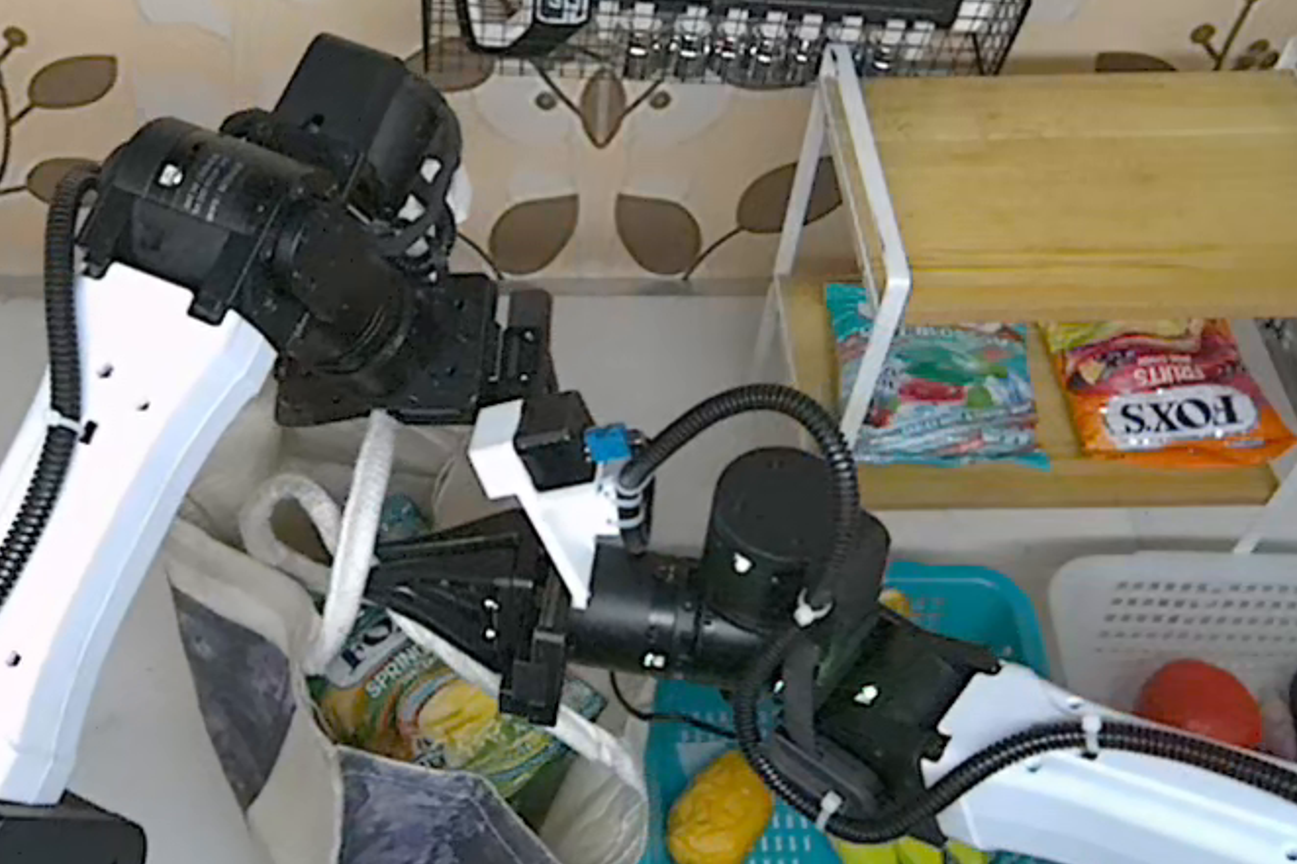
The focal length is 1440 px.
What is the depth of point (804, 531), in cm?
57.0
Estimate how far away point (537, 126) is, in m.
1.14
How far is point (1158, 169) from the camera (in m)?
0.83
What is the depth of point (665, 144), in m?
1.14
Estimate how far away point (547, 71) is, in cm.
111.0
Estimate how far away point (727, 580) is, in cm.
58.5
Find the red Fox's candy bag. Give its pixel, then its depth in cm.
(1139, 388), 91.4 cm
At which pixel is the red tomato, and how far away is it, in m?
(1200, 690), 0.936 m
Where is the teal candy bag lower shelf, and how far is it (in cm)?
(945, 396), 90.2 cm
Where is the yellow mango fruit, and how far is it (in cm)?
(712, 829), 87.2 cm
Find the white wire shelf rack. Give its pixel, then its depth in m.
(1017, 273), 0.776 m
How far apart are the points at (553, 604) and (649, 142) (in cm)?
61.0
